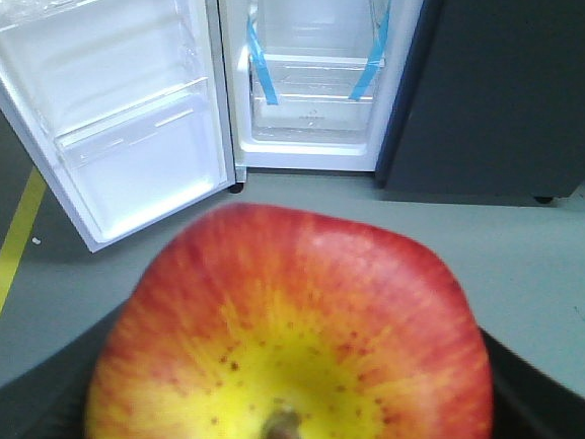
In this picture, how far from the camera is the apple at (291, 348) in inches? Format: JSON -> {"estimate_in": 3.3}
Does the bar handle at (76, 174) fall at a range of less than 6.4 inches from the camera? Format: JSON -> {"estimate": null}
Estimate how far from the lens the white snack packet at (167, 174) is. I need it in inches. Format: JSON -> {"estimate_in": null}
